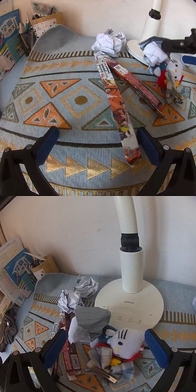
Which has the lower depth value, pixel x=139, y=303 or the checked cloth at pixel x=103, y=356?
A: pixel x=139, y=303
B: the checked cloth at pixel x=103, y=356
B
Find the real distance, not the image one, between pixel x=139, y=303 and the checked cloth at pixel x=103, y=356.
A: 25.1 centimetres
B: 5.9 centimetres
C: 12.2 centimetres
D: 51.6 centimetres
C
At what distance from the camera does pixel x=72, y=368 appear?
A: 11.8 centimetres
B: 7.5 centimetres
A
